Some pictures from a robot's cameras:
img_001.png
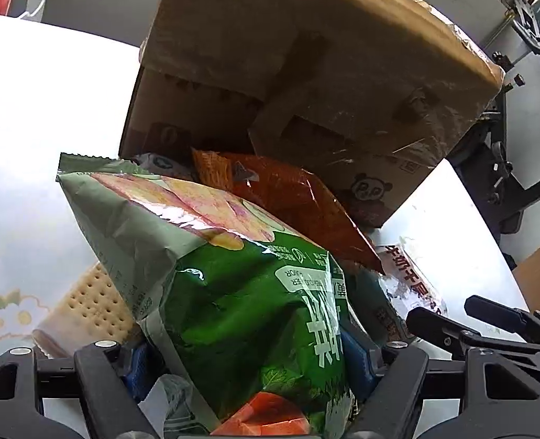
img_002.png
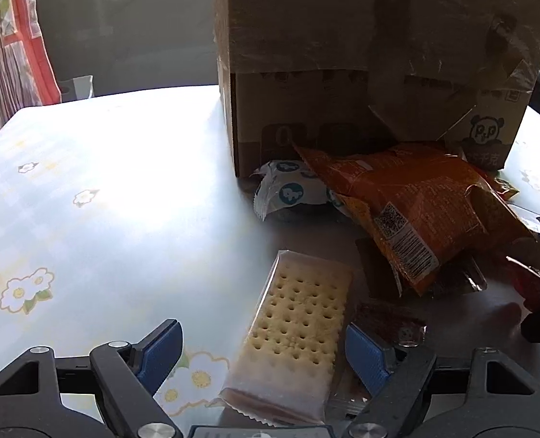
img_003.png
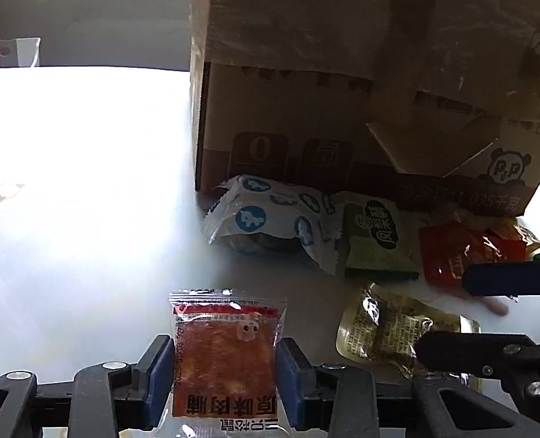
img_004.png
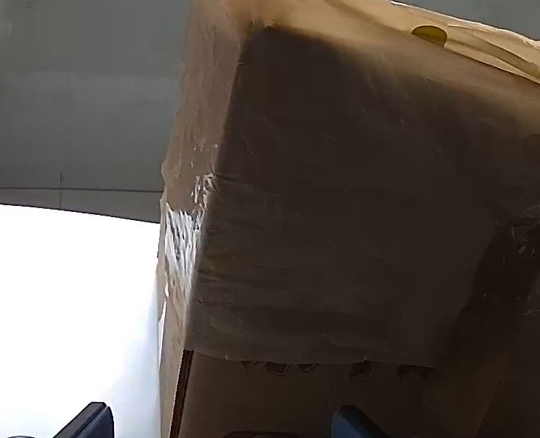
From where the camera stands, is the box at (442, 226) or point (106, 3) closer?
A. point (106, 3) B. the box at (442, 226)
B. the box at (442, 226)
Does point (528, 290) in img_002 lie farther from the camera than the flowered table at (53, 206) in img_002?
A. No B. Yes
A. No
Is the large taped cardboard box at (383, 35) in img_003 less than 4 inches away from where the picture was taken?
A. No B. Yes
A. No
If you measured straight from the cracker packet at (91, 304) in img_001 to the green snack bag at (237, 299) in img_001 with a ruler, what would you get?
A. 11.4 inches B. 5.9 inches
B. 5.9 inches
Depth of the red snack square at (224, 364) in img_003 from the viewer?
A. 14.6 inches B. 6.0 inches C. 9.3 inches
B. 6.0 inches
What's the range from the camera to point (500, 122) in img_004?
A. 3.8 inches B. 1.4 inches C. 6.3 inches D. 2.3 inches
C. 6.3 inches
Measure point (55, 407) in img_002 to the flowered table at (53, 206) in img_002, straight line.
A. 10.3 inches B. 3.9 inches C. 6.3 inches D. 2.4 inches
A. 10.3 inches
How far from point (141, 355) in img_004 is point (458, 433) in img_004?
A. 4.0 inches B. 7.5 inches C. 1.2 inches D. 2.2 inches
B. 7.5 inches
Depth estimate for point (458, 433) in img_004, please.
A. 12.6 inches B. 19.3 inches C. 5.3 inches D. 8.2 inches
D. 8.2 inches
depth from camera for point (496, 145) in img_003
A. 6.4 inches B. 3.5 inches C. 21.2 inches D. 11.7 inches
D. 11.7 inches
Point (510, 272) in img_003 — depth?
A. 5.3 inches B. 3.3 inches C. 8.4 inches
C. 8.4 inches
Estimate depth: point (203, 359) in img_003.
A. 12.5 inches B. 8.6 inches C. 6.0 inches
C. 6.0 inches
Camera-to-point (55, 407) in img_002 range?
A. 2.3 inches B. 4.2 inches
A. 2.3 inches
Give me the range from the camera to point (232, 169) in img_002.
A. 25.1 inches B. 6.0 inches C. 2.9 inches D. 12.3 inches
D. 12.3 inches
